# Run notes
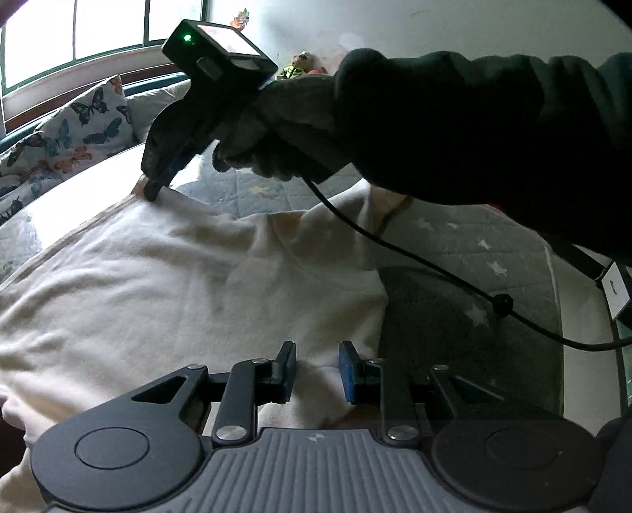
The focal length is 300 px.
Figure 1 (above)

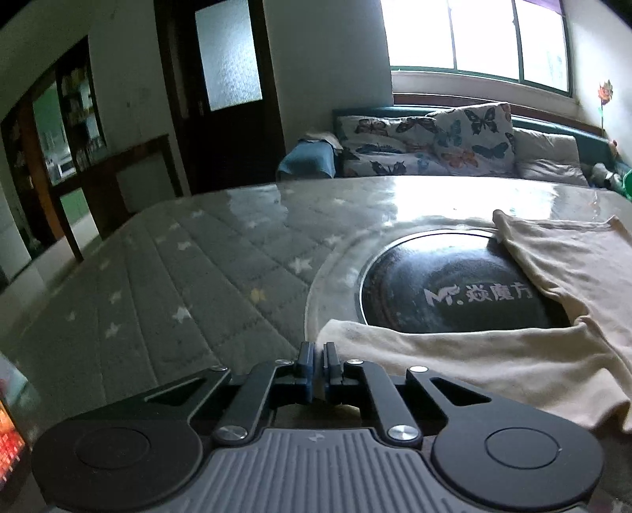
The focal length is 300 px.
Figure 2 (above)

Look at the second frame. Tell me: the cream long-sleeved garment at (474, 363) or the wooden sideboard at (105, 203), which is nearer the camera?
cream long-sleeved garment

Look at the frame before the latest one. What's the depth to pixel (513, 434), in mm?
50

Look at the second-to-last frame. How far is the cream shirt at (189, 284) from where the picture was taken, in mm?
203

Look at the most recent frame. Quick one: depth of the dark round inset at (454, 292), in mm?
248

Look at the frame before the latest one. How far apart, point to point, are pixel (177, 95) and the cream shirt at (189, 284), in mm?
1907

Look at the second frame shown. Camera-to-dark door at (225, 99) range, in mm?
2076

